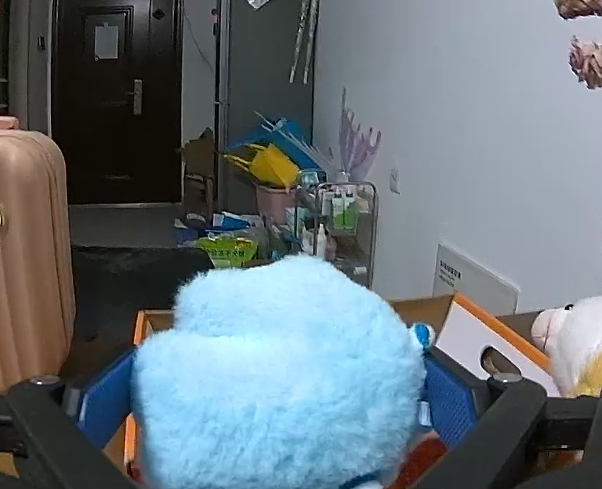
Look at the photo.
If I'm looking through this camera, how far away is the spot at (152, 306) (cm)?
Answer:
119.5
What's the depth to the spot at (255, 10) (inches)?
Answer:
108.6
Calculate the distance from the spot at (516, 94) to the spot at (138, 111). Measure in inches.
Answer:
152.8
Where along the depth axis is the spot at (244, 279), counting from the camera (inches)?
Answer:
5.4
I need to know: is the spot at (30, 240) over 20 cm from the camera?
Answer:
yes
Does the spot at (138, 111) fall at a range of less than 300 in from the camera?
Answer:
yes
